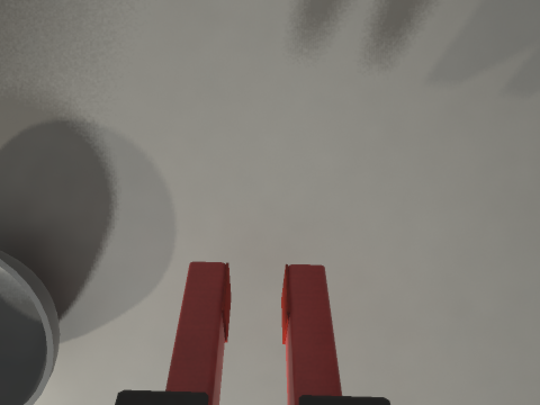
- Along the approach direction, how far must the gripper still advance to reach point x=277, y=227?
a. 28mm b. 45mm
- b
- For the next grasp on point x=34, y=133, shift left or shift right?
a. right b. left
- b
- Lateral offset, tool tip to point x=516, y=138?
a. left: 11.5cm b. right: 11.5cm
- b
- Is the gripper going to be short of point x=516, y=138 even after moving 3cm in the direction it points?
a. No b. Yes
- b
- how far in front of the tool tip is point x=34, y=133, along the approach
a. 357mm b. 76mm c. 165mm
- b
